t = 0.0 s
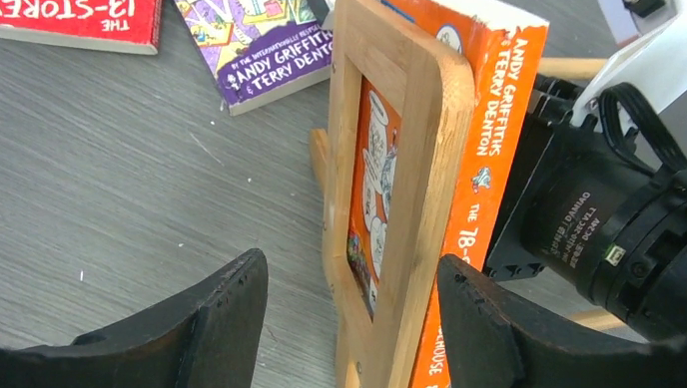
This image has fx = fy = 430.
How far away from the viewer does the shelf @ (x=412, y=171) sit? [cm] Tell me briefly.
The shelf @ (x=412, y=171) sits 15.9 centimetres from the camera.

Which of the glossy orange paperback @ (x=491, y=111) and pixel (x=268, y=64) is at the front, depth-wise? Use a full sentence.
Of the two, the glossy orange paperback @ (x=491, y=111) and pixel (x=268, y=64), the one nearest the camera is the glossy orange paperback @ (x=491, y=111).

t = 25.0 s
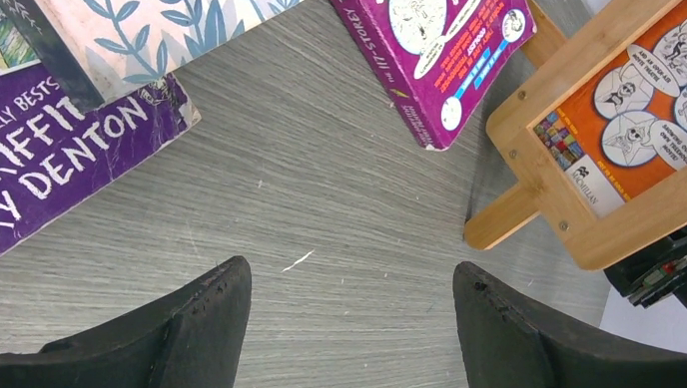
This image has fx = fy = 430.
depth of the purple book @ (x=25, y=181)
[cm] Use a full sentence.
The range from the camera to the purple book @ (x=25, y=181) is 14.9 centimetres.

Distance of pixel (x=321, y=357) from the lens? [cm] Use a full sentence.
In this image, the depth of pixel (x=321, y=357) is roughly 28.9 centimetres.

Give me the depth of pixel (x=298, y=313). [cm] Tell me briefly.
Pixel (x=298, y=313) sits 27.0 centimetres from the camera.

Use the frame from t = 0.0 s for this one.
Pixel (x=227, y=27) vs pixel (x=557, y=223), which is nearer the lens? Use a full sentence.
For pixel (x=227, y=27) versus pixel (x=557, y=223), closer to the camera is pixel (x=557, y=223).

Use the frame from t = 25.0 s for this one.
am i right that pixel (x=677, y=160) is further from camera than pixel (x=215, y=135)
yep

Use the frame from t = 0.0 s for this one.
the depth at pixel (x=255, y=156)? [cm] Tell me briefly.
The range from the camera to pixel (x=255, y=156) is 36.1 centimetres.

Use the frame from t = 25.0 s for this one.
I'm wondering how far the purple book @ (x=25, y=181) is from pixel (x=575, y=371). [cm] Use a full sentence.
distance from pixel (x=575, y=371) to the purple book @ (x=25, y=181) is roughly 17.1 centimetres

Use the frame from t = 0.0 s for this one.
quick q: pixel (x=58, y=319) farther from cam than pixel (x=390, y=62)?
yep

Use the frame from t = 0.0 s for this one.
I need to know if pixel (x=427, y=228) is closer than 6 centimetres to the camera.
nope

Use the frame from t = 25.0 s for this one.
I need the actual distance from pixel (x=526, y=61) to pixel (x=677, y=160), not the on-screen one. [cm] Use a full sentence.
The segment joining pixel (x=526, y=61) and pixel (x=677, y=160) has a length of 17.1 centimetres.

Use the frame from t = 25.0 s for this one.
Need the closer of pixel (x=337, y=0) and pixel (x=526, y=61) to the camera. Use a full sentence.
Of pixel (x=337, y=0) and pixel (x=526, y=61), the shallower in depth is pixel (x=337, y=0).

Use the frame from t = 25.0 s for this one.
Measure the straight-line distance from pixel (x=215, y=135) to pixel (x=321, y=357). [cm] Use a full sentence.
Pixel (x=321, y=357) lies at a distance from pixel (x=215, y=135) of about 16.5 centimetres.

